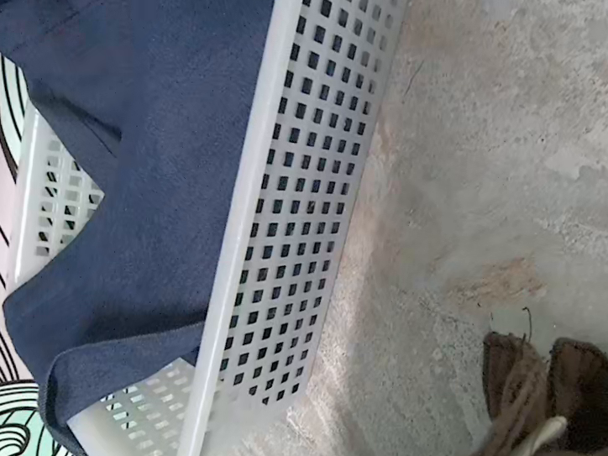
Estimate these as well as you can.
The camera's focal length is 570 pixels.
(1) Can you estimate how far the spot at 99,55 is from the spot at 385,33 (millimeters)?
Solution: I get 191 mm.
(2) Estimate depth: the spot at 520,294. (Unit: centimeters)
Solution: About 25.2 cm.
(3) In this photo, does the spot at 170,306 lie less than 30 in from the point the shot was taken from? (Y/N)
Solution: Y
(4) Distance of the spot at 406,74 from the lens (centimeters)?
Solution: Looks like 31.5 cm.
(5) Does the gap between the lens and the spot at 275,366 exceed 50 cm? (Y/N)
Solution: N
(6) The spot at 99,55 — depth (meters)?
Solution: 0.390 m, roughly.
